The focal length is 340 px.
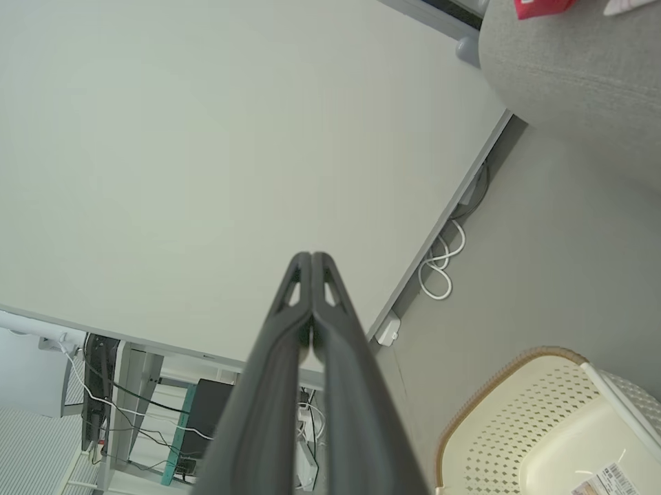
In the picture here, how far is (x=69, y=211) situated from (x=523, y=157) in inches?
39.78

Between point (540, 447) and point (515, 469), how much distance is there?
0.060 m

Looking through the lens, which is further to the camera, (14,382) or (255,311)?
(14,382)

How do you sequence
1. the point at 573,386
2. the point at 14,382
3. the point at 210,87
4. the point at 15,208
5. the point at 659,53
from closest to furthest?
the point at 659,53 < the point at 573,386 < the point at 210,87 < the point at 15,208 < the point at 14,382

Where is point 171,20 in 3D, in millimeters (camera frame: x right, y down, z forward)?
(-281, -401, 562)

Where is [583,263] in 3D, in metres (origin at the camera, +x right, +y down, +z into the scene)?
(0.404, 0.026, 0.544)

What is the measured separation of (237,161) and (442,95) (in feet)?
1.449

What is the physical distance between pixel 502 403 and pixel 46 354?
1288 millimetres

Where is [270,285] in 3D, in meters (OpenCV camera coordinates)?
(-0.158, 0.100, 0.876)

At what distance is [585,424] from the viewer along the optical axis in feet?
1.492

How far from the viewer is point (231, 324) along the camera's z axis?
929mm

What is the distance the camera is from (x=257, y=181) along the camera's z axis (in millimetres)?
728

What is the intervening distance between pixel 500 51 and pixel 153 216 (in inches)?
28.24

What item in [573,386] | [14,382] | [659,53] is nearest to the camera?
[659,53]

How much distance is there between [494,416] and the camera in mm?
485

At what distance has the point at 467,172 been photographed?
2.525 ft

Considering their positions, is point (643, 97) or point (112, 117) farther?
point (112, 117)

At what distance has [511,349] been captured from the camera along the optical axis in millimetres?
622

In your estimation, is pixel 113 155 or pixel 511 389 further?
pixel 113 155

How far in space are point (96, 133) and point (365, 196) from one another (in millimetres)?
579

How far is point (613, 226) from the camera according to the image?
0.516 metres

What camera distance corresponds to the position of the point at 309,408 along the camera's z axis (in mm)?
1365

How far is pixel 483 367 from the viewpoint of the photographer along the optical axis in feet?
2.205
